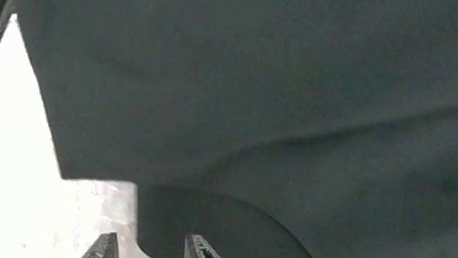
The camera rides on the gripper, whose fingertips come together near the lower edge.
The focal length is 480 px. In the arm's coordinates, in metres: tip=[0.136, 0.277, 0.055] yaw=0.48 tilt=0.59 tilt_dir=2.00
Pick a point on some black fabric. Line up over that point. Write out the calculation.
Black fabric: at (330, 70)
Going straight down, the gripper lands at: (148, 206)
Error right in the image ≈ 0.067 m
Error up in the image ≈ 0.051 m
Image right, in the arm's axes = (cos(yaw), sin(yaw)) = (cos(0.48), sin(0.48)) = (0.887, 0.462)
Image up, in the arm's axes = (-sin(yaw), cos(yaw)) = (-0.462, 0.887)
Move = error right × image right + error up × image up = 0.067 × (0.887, 0.462) + 0.051 × (-0.462, 0.887) = (0.036, 0.076) m
New position = tip + move = (0.136, 0.277) + (0.036, 0.076) = (0.172, 0.353) m
Length of the move = √(0.036² + 0.076²) = 0.084 m
Lined up before moving (within 0.02 m)? 0.084 ≥ 0.02, so no
